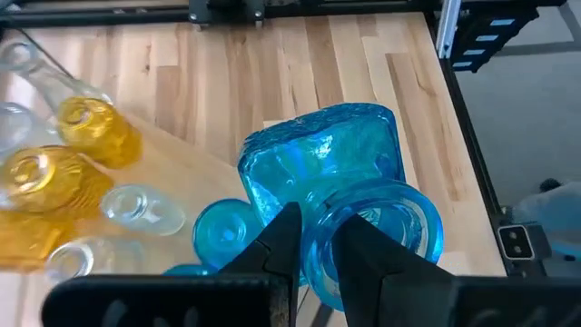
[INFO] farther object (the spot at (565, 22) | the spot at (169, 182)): The spot at (565, 22)
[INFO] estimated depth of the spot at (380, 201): 97 mm
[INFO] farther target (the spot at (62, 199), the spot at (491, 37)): The spot at (491, 37)
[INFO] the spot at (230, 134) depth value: 446 mm
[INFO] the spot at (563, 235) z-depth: 1096 mm
